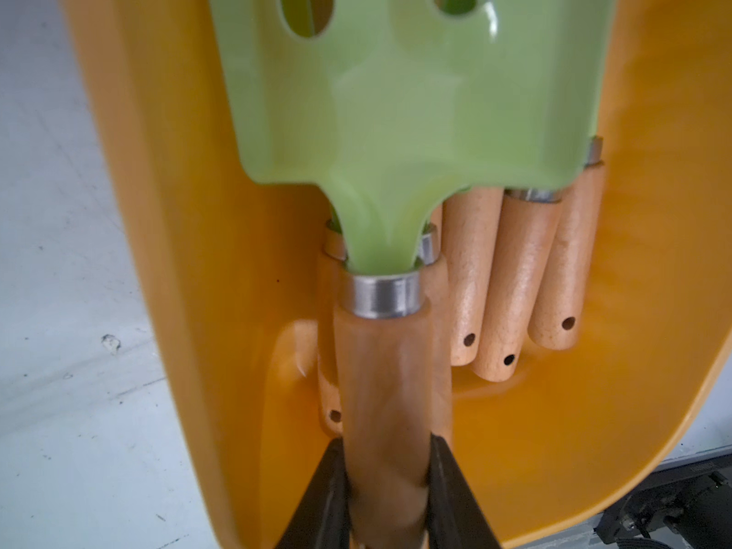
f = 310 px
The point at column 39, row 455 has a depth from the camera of 129 mm.
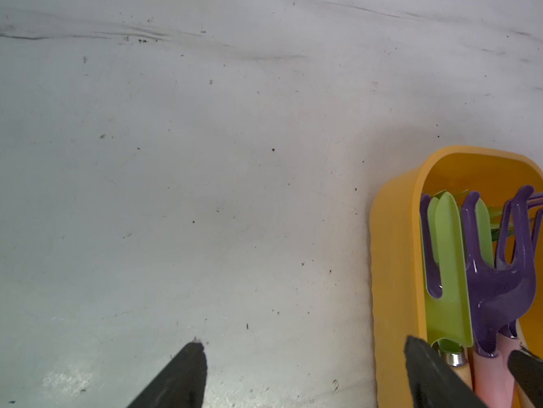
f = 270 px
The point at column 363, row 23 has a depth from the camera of 244 mm.
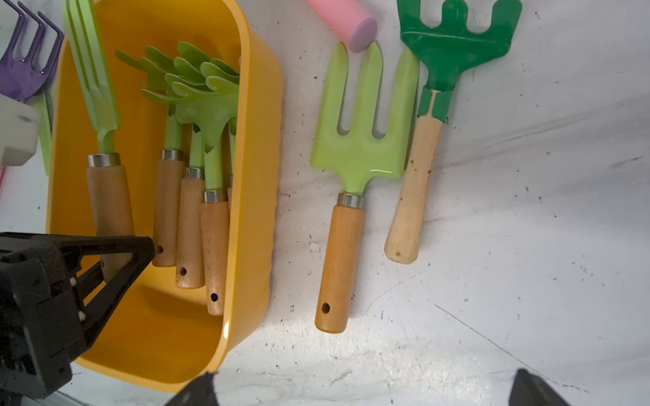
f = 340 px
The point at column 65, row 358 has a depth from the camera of 185 mm.
